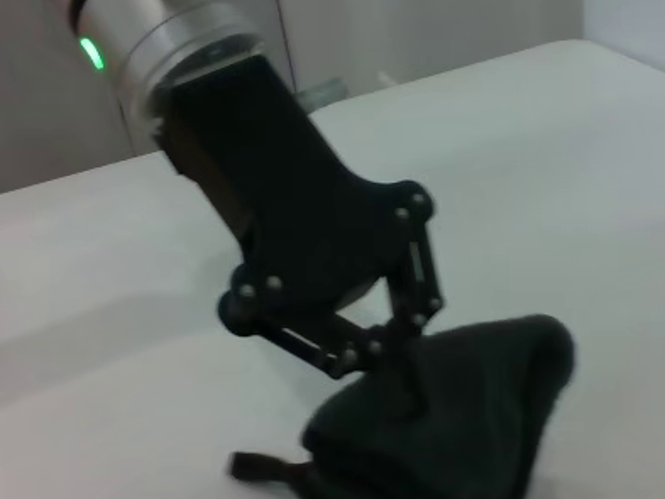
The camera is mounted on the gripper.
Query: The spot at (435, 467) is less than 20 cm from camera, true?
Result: nope
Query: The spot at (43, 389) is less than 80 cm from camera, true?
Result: yep
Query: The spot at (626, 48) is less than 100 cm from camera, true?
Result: yep
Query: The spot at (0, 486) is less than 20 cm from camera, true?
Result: nope
